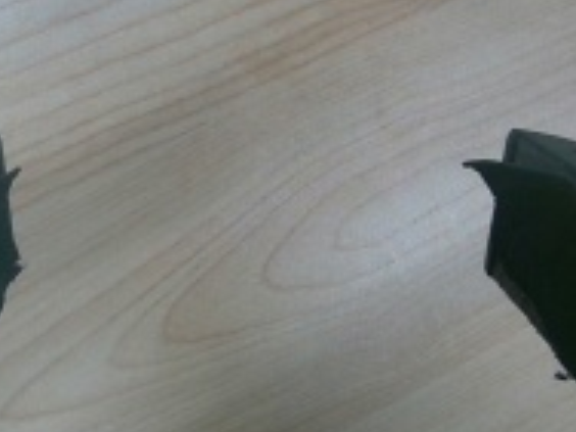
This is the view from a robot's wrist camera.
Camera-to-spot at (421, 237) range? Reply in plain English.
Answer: 19.0 cm, roughly.
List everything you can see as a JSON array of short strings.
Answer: ["wood-grain surface", "dark gripper finger on the left", "dark gripper finger on the right"]
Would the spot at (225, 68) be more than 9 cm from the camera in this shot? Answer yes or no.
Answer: yes
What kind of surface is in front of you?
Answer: A light wood-grain surface
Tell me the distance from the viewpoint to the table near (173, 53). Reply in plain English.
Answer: 17.0 cm from the camera.
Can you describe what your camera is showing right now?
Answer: I see a bare, light wood-grain surface with curving grain lines, with the dark fingers of my gripper at the left and right edges.
